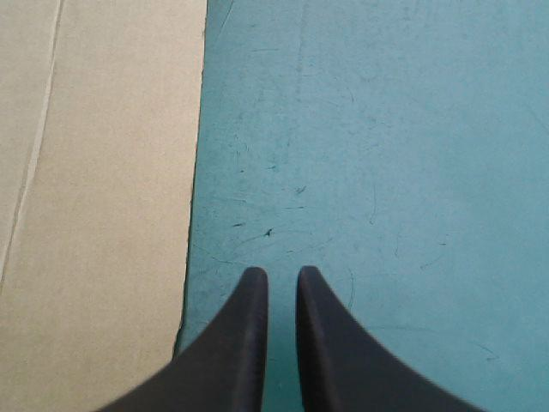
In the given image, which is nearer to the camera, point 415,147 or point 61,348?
point 61,348

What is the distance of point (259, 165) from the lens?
26.5 cm

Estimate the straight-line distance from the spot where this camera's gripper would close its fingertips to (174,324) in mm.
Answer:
129

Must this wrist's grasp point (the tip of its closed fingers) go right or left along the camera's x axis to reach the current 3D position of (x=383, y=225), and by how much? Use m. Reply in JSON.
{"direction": "right", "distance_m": 0.064}

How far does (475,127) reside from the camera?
27.2cm

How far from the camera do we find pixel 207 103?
0.279 meters

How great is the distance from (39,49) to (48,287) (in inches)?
5.97

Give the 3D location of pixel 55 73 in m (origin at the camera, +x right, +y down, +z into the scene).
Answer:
(-0.139, -0.072, 0.273)

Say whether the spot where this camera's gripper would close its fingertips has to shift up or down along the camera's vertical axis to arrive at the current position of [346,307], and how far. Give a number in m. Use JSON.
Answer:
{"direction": "down", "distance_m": 0.036}

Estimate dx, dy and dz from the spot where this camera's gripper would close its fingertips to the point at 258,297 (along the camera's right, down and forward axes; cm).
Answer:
(-0.5, -0.6, -2.3)

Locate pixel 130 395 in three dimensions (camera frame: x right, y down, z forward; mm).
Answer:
(-21, 31, 64)

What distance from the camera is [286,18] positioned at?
300 millimetres

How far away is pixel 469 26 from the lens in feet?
0.971

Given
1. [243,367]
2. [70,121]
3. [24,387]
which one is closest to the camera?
[243,367]

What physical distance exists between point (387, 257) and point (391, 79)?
11.9 cm

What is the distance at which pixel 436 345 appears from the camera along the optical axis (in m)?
0.231

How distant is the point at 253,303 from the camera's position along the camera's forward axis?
0.096 m

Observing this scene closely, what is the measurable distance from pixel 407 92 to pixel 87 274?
225 millimetres

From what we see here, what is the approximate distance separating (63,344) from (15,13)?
21.7 centimetres

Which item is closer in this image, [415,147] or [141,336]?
[141,336]

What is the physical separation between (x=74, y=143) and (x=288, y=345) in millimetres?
173

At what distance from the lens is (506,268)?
244mm

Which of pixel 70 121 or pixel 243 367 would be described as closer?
pixel 243 367

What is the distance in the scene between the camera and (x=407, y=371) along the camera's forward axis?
7.1 cm

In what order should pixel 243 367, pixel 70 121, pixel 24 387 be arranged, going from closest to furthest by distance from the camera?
pixel 243 367
pixel 24 387
pixel 70 121

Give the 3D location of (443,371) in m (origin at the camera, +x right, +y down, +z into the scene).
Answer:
(0.090, 0.098, 0.227)

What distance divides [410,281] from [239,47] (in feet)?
0.615
